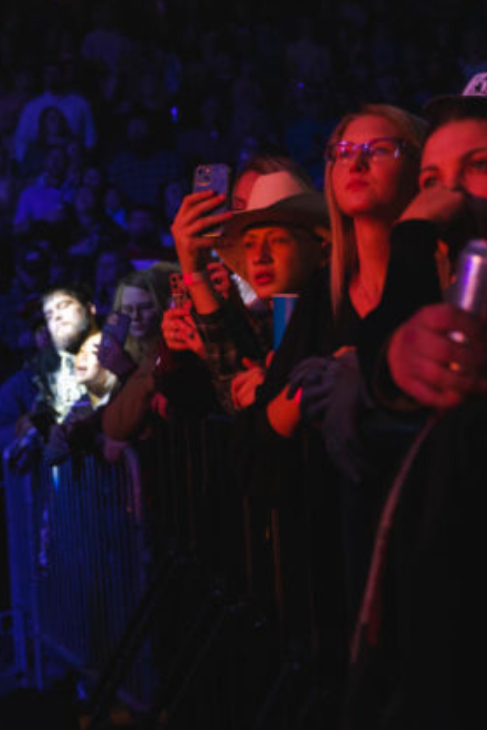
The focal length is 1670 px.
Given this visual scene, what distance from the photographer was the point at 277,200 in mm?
4371

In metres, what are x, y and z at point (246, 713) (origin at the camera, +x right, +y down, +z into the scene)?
(0.01, 0.84, 4.06)

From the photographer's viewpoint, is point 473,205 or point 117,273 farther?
point 117,273

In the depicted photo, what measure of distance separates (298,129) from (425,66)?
165cm

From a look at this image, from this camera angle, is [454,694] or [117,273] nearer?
[454,694]

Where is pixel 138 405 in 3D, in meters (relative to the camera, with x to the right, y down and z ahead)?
(-0.33, 0.13, 5.27)

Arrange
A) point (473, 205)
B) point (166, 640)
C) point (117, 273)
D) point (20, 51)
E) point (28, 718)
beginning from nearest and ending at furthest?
1. point (473, 205)
2. point (166, 640)
3. point (28, 718)
4. point (117, 273)
5. point (20, 51)

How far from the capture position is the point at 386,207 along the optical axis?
11.5 feet

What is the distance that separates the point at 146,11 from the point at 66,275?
21.3ft

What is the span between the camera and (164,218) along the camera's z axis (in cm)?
1127

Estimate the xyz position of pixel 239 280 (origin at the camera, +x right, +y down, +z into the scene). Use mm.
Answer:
(-16, -312, 6164)

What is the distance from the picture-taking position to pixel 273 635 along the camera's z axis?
3.75 m

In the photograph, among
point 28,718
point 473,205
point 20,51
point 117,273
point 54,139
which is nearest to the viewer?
point 473,205

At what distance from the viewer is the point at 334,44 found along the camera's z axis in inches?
583

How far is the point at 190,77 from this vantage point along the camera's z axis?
1417cm

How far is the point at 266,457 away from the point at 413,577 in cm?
152

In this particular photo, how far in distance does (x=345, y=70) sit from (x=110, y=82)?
2.05 m

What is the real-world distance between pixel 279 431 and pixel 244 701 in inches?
34.7

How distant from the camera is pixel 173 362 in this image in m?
4.83

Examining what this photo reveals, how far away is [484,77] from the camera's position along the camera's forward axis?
3.38 m

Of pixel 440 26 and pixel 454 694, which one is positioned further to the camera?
pixel 440 26

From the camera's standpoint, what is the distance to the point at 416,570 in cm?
208

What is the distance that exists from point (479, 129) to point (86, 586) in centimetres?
399
